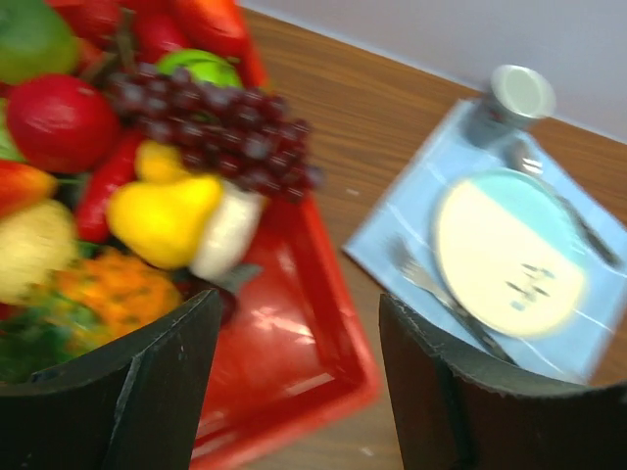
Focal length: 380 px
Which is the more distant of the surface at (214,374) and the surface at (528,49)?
The surface at (528,49)
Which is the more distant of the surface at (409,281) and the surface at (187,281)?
The surface at (409,281)
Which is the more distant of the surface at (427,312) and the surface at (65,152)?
The surface at (427,312)
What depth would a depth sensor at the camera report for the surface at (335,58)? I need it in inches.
19.2 inches
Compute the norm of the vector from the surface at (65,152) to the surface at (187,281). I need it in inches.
5.4 inches
